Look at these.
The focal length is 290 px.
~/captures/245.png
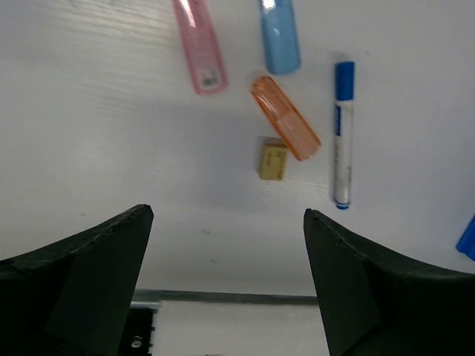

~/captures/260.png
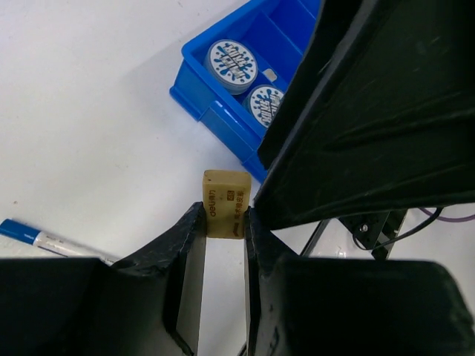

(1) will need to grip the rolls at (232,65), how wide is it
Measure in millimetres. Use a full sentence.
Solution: The true width of the rolls at (232,65) is 64 millimeters.
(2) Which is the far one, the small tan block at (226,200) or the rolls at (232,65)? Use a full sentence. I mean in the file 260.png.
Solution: From the camera's viewpoint, the farther of the small tan block at (226,200) and the rolls at (232,65) is the rolls.
